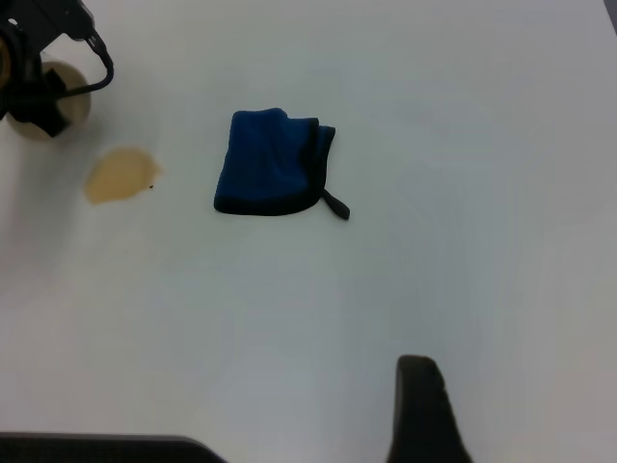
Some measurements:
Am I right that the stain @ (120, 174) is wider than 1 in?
yes
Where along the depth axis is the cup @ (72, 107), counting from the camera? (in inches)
around 24 in
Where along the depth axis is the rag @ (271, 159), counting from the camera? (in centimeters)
around 59 cm
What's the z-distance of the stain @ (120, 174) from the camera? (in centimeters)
around 60 cm
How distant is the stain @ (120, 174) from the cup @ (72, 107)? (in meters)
around 0.08 m
